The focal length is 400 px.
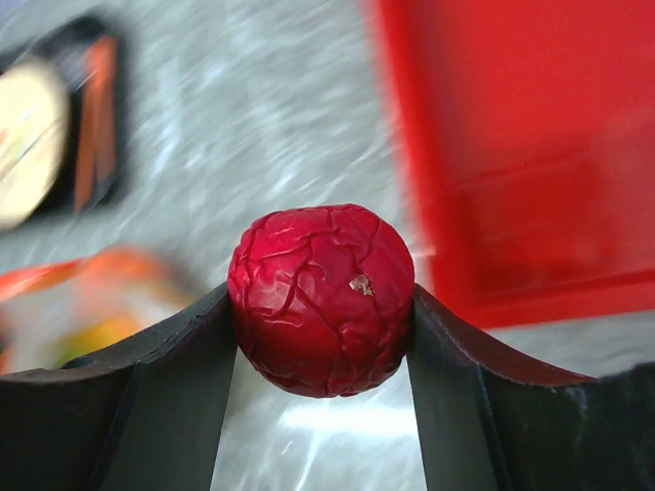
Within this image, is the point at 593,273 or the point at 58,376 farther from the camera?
the point at 593,273

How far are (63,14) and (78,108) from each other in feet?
0.505

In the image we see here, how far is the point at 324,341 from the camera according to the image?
4.48 inches

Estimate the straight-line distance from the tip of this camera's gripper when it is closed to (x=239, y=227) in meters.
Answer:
0.245

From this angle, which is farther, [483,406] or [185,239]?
[185,239]

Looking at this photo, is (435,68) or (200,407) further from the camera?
(435,68)

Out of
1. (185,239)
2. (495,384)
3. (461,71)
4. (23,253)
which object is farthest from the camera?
(23,253)

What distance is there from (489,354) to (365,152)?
0.275 metres

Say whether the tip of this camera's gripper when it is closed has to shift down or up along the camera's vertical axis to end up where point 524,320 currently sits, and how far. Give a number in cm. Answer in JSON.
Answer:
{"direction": "down", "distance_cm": 2.2}

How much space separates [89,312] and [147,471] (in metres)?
0.318

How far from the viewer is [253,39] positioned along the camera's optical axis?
0.398 meters

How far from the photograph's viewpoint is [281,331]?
115 mm

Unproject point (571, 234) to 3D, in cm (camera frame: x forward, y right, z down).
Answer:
(27.3, 16.1, -0.6)

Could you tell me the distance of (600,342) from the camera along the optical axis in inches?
10.27

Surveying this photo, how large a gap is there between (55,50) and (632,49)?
582 mm

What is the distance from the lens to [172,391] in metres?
0.088

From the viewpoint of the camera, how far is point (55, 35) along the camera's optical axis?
0.480m

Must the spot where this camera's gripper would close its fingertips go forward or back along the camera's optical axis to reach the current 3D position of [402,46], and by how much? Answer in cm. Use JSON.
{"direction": "forward", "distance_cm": 10.6}

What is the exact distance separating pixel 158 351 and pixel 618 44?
13.56 inches

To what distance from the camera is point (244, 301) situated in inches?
4.72

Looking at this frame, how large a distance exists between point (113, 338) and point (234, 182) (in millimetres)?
176

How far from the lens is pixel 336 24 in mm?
364

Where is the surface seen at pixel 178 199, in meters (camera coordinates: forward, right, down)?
(0.409, -0.160, -0.044)

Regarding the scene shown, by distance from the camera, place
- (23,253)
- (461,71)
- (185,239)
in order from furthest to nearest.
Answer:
(23,253), (185,239), (461,71)

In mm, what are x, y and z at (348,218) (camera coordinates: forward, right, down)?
(128, 4, -8)

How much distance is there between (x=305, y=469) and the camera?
32.6 cm

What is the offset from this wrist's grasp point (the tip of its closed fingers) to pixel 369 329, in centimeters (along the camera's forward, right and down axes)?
(-3.3, 1.5, 0.6)
